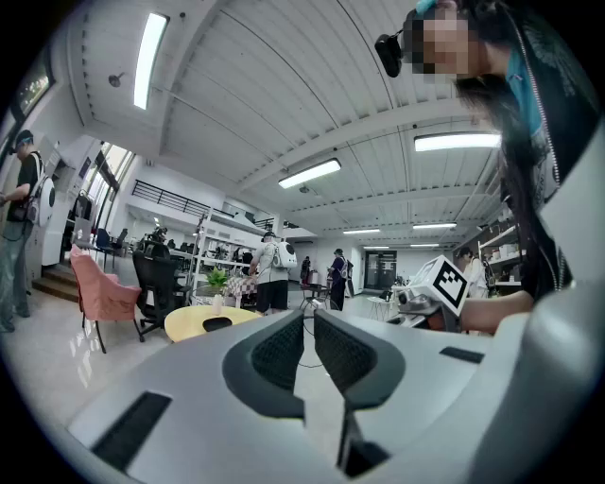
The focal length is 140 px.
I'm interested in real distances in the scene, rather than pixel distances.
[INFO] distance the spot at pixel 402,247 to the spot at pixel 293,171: 4.9 meters
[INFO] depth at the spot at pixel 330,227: 5.5 meters
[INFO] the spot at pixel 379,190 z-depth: 2.8 meters
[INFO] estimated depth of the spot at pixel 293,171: 2.6 meters
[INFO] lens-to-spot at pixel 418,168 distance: 1.9 meters
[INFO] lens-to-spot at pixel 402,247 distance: 4.9 meters
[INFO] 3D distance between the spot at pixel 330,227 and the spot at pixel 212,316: 5.2 meters
